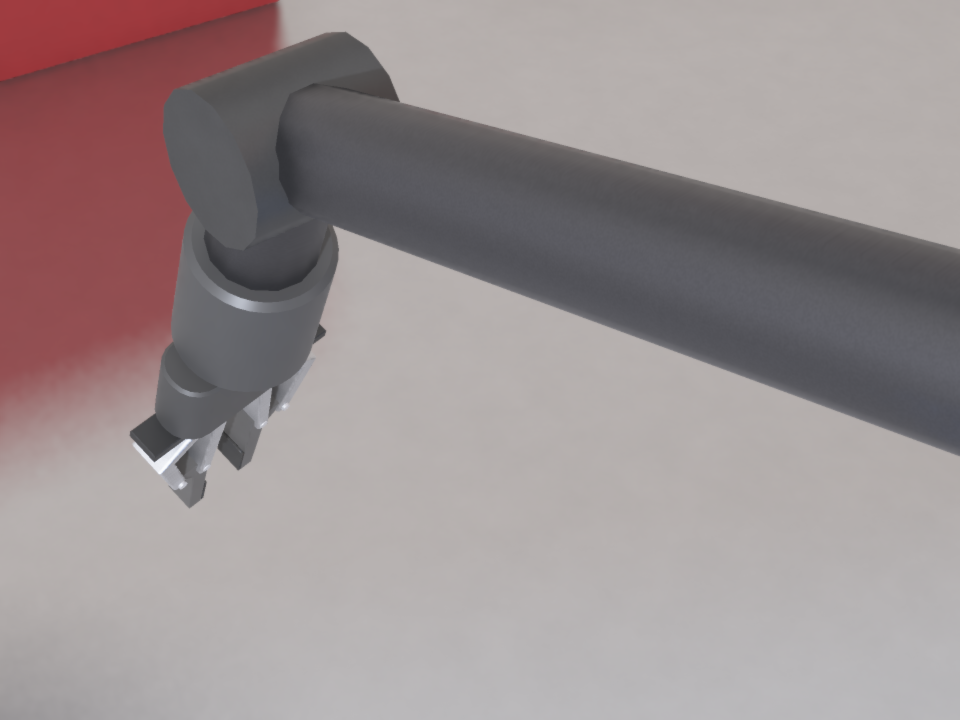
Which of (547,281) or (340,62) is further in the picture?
(340,62)

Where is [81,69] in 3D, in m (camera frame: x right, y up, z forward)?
(-0.666, 0.485, 2.657)

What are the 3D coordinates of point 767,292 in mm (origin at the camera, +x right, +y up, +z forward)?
(70, 17, 390)

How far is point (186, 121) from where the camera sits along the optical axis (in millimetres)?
555

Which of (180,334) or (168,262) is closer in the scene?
(180,334)

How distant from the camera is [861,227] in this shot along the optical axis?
39.2 cm

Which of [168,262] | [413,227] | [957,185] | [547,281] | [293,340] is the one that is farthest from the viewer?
[957,185]

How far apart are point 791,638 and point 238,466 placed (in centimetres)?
109.2

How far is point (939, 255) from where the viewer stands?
1.218 feet

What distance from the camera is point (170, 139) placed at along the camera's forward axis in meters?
0.57

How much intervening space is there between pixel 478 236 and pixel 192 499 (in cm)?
38.8

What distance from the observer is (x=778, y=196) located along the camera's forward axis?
2432 mm

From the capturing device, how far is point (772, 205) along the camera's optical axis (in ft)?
1.34

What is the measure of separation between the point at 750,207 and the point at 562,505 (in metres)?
1.53

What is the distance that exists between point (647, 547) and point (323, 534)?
1.257 feet

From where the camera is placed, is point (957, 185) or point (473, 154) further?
point (957, 185)

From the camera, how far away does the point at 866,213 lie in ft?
7.89

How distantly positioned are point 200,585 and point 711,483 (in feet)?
2.07

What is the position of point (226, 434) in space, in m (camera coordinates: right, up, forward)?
(-0.131, -0.038, 0.820)

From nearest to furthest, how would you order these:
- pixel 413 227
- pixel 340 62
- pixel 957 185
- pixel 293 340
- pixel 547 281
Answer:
1. pixel 547 281
2. pixel 413 227
3. pixel 340 62
4. pixel 293 340
5. pixel 957 185

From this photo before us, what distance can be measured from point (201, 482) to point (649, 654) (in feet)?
3.43

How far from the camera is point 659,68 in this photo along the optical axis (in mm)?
2711

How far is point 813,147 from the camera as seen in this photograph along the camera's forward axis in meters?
2.54
